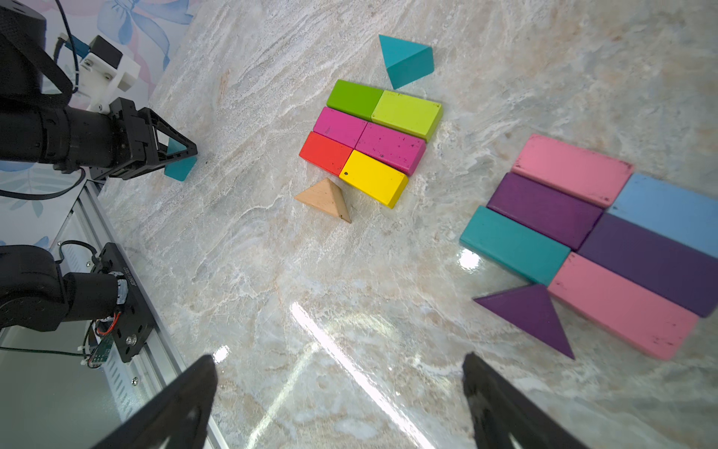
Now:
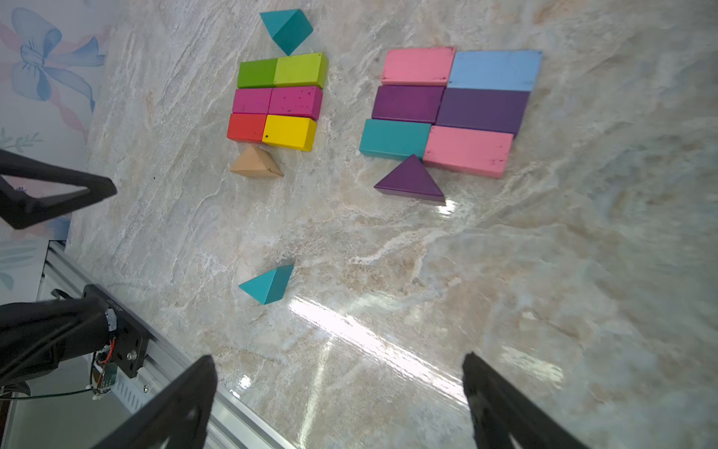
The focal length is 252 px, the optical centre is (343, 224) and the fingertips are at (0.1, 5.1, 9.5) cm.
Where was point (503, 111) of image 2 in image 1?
[690, 278]
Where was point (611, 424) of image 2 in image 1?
out of view
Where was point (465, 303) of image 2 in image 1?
out of view
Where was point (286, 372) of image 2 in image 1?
[291, 447]
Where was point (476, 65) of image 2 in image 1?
[659, 200]
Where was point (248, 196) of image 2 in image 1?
[303, 227]
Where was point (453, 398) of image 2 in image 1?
out of view
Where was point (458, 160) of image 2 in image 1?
[601, 314]
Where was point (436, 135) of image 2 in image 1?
[576, 267]
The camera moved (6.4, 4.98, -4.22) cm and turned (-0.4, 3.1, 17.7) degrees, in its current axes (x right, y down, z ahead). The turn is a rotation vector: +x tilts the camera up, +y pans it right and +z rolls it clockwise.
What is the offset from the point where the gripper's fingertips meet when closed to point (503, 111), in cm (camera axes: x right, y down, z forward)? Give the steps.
Same point in image 1: (690, 278)
Lens distortion: small
With the camera's turn undone = (690, 278) rotated by (0.4, -3.1, -17.7) degrees = (653, 174)
Parallax in x = 653 - 503 = 150 px
Pixels from centre = 653 - 343 = 310 px
Depth = (focal length × move right - pixels from centre × move ahead) / parallax = (252 × 6.4 - 310 × (-4.22)) / 150 = (1612.8 - (-1308.2)) / 150 = 2921 / 150 = 19.5 cm
Right of the camera ≈ 12.5 cm
Down from the camera ≈ -8.2 cm
Offset = (right, down, depth) - fingertips = (12.5, -8.2, 19.5) - (0.1, 5.1, 9.5) = (12.4, -13.3, 10.0) cm
Between the fingers? no
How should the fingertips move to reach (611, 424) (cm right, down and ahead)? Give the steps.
Same point in image 1: out of view, so can't triangulate
Depth ≈ 16.8 cm
Right of the camera ≈ 18.0 cm
Down from the camera ≈ 12.5 cm
Offset = (right, down, depth) - fingertips = (18.0, 12.5, 16.8) - (0.1, 5.1, 9.5) = (17.9, 7.4, 7.3) cm
Between the fingers? no
